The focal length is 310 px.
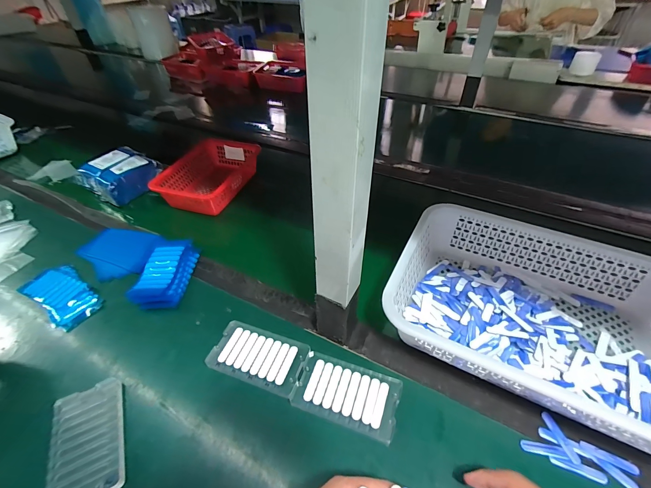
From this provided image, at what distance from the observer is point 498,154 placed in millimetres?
2092

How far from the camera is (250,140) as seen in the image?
1.150 metres

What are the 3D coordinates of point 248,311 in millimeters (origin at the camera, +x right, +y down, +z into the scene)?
(-115, 100, 465)

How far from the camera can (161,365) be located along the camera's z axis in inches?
16.26

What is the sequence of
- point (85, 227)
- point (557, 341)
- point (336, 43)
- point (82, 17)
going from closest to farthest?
point (336, 43) → point (557, 341) → point (85, 227) → point (82, 17)

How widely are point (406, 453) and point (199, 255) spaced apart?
435 mm

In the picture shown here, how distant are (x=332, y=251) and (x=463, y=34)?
2076 mm

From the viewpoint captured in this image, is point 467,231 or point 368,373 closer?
point 368,373

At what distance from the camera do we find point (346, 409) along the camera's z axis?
1.176 feet

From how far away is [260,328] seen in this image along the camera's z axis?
0.438 meters

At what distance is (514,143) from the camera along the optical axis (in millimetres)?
2034

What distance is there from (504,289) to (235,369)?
40.7 centimetres

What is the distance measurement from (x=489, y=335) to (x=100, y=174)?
0.800 meters

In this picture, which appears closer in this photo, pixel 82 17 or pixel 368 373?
pixel 368 373

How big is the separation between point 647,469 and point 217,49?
1.613 meters

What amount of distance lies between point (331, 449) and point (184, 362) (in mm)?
216

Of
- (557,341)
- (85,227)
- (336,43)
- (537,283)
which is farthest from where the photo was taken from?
(85,227)

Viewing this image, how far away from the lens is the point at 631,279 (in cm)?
44.2

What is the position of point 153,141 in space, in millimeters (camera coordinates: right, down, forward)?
(-536, -319, 972)

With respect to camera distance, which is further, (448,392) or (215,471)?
(448,392)

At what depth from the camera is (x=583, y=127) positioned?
924 mm

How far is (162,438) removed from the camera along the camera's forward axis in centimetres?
34.9

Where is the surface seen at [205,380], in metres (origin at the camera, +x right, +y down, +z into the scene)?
(-0.153, 0.175, 0.397)
